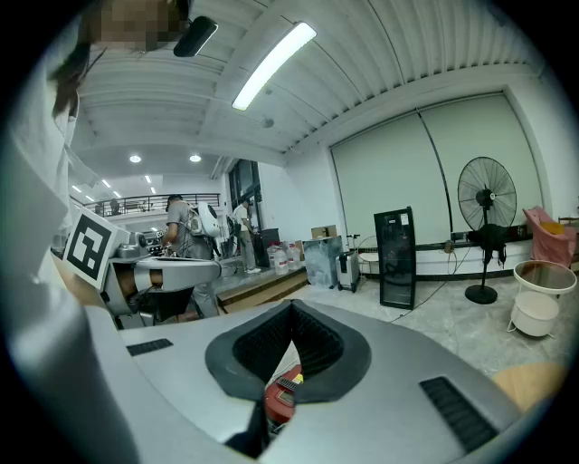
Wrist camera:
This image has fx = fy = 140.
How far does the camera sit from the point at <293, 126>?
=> About 2.223 m.
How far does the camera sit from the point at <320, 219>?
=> About 2.761 m.
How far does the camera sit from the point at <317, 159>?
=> About 2.591 m.
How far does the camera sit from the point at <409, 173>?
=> About 1.652 m.
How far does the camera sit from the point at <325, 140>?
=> About 2.400 m.
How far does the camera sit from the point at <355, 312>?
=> About 1.351 m.
